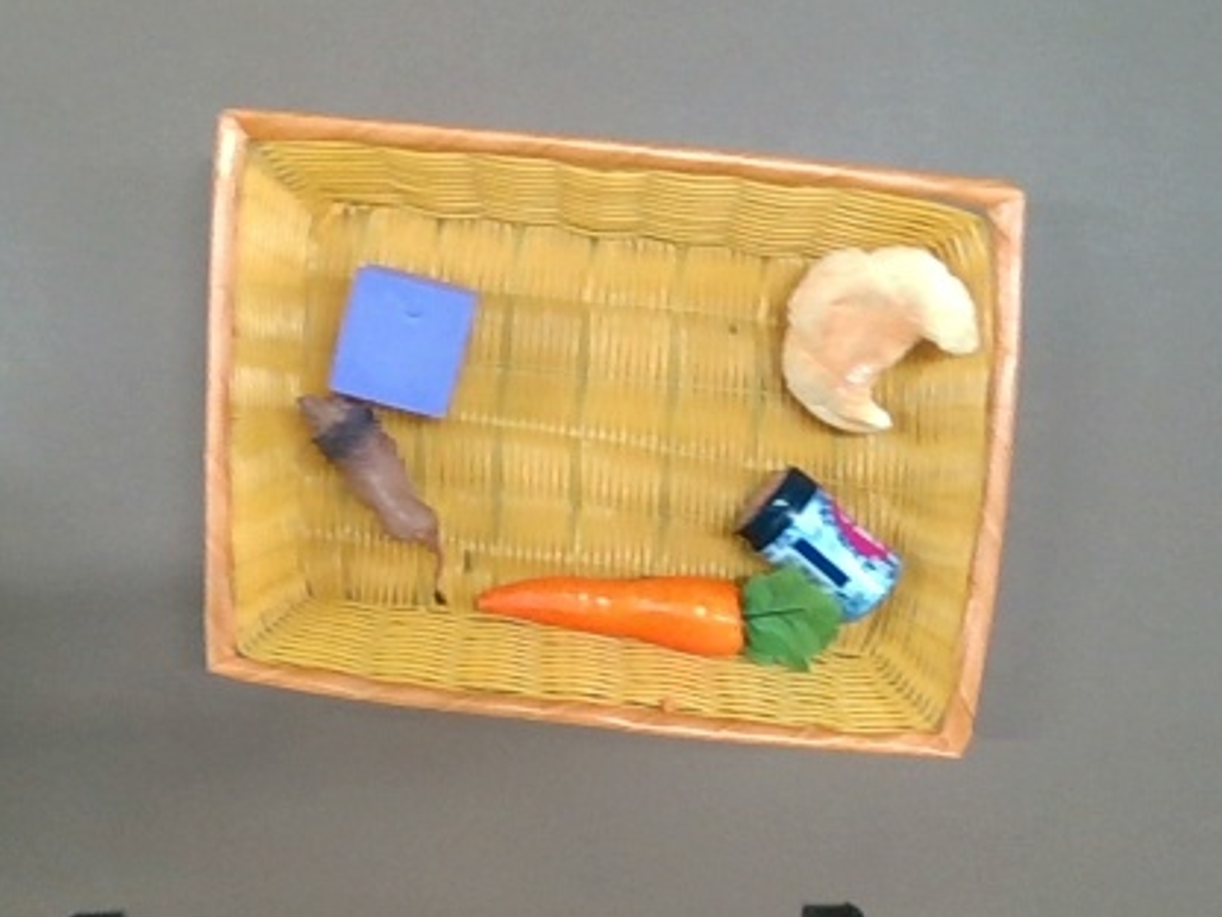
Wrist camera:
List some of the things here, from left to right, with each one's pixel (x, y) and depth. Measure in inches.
- brown toy animal: [348, 433], 22.1 in
- blue block: [403, 339], 22.0 in
- yellow wicker basket: [621, 398], 24.4 in
- orange toy carrot: [779, 615], 23.5 in
- blue and white can: [791, 521], 22.8 in

